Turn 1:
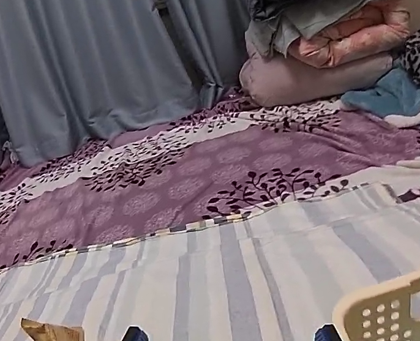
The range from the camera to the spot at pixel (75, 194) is 1.09 meters.
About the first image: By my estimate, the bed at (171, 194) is 0.92 meters from the camera.
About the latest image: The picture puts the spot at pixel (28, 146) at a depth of 1.53 meters.
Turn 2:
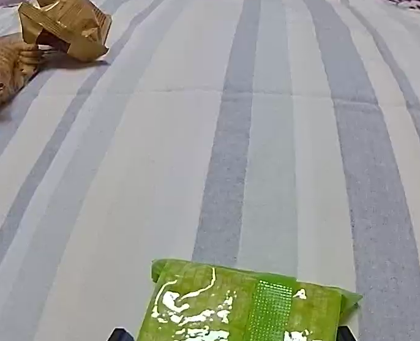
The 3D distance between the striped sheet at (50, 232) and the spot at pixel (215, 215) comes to 0.08 meters.
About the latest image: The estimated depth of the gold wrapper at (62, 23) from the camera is 0.24 meters.
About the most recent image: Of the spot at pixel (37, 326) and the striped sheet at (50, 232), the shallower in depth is the spot at pixel (37, 326).
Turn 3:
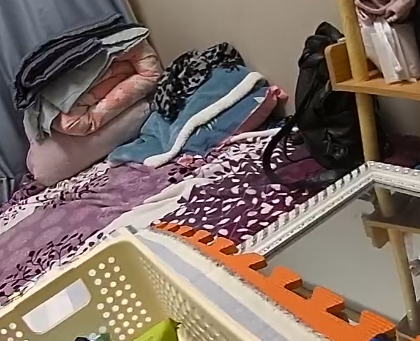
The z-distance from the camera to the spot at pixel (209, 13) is 1.32 meters.
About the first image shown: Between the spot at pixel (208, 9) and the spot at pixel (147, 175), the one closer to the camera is the spot at pixel (147, 175).
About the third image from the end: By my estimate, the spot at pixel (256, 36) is 1.37 meters from the camera.
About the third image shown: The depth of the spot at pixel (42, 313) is 0.31 meters.
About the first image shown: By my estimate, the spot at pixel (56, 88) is 1.48 meters from the camera.
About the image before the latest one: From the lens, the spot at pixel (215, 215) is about 0.16 meters away.
